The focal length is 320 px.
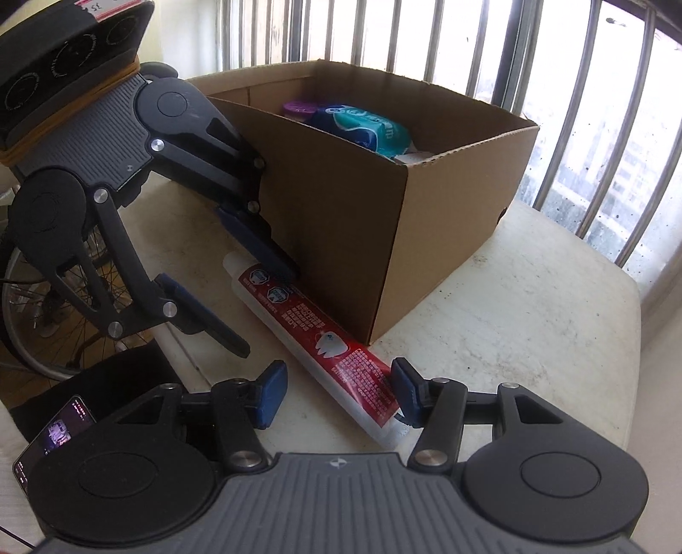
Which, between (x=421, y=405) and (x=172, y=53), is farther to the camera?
(x=172, y=53)

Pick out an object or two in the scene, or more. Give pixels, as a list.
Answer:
- open cardboard box (447, 204)
- blue-green wipes pack (362, 123)
- bicycle wheel (47, 306)
- lit phone (56, 430)

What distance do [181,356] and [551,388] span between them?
0.740 ft

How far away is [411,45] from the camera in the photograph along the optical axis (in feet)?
2.184

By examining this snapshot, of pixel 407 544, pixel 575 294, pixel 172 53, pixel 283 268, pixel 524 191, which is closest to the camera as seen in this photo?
pixel 407 544

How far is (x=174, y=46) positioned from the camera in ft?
3.556

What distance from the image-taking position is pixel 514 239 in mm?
262

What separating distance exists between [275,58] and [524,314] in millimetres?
1347

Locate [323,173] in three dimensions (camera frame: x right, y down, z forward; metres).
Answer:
(-0.008, -0.050, 0.128)

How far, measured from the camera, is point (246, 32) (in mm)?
1010

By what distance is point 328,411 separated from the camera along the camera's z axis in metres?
0.148

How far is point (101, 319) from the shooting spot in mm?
99

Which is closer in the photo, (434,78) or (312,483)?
(312,483)

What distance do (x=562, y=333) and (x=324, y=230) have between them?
18.3 centimetres

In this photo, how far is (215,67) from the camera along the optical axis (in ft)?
4.179

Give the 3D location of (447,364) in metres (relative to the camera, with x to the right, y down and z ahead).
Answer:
(0.061, 0.043, 0.172)

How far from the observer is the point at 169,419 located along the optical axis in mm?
65

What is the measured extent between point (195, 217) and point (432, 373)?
0.229 meters
